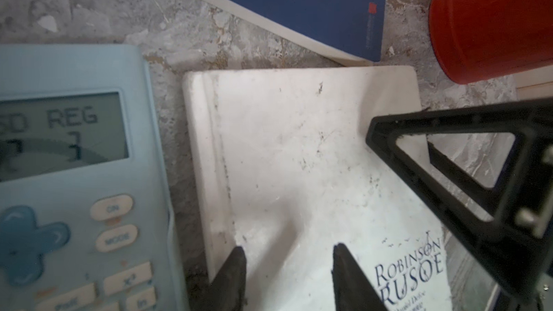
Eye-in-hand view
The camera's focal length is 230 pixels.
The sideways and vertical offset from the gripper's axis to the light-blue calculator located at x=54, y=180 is 7.5 centimetres left and 3.9 centimetres up.
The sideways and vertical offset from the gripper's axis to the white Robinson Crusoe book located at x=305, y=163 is 0.9 centimetres right and 2.0 centimetres up.
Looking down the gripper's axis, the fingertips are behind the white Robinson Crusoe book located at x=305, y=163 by 3.3 centimetres.
